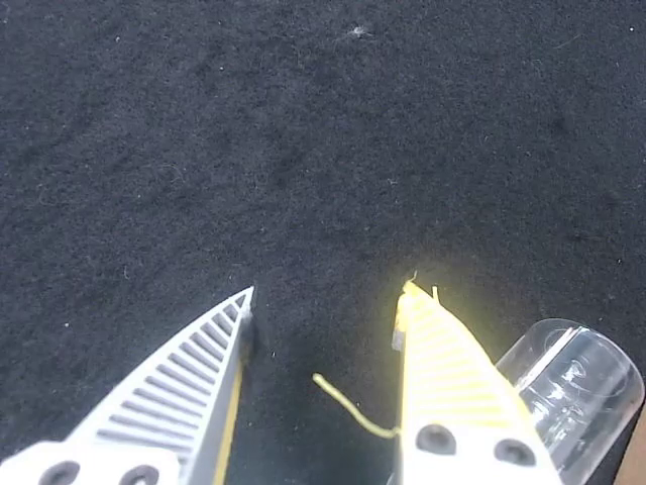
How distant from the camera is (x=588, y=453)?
0.143m

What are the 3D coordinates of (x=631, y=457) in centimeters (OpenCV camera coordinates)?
(12.3, 8.4, 17.4)

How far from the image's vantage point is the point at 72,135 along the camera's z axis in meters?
0.183

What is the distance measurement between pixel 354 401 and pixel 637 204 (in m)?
0.180

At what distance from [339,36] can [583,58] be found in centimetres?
14.9

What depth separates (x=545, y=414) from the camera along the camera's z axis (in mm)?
144

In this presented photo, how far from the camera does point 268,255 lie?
179mm

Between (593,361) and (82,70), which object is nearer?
(593,361)

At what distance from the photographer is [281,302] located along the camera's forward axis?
17.3 centimetres

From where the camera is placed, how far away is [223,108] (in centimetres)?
20.2

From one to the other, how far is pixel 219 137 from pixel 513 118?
150 mm

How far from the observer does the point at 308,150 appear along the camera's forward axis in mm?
203

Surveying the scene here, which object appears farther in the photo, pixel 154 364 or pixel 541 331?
pixel 541 331

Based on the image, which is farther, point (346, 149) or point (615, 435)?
point (346, 149)

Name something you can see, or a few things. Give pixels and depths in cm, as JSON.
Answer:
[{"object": "uncapped bottle", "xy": [566, 390], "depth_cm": 14.9}]

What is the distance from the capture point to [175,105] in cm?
19.8

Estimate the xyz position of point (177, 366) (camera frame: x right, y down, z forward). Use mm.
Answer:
(-27, 26, 94)
